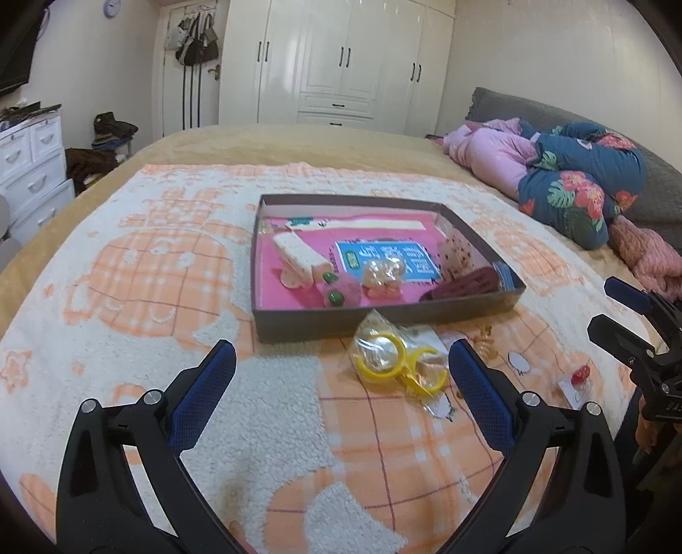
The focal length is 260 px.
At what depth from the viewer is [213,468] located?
110 mm

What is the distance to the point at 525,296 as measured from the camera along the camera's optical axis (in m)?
0.298

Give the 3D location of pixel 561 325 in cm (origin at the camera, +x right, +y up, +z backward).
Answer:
(29.2, -7.1, -25.0)

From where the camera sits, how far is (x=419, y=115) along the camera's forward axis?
2.451 metres

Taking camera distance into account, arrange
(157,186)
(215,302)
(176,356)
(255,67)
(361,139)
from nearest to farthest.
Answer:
(176,356)
(215,302)
(157,186)
(361,139)
(255,67)

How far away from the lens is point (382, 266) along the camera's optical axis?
0.852 ft

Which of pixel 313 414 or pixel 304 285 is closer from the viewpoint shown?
pixel 313 414

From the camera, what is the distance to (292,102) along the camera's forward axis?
7.047 feet

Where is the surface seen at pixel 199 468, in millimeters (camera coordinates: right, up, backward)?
(-85, -119, -107)

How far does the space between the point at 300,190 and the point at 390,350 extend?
367mm

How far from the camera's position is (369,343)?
18.5 cm

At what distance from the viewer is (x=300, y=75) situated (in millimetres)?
1991

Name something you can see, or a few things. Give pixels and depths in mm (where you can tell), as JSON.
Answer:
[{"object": "red bead earring card", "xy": [578, 377]}, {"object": "shallow dark box", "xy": [319, 324], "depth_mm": 202}, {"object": "orange-and-white blanket", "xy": [128, 277], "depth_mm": 226}]

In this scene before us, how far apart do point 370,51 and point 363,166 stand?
89.79 inches

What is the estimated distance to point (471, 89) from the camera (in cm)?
190.4

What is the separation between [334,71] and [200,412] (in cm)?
279.5

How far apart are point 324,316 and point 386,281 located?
0.085 meters

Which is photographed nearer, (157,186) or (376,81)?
(157,186)
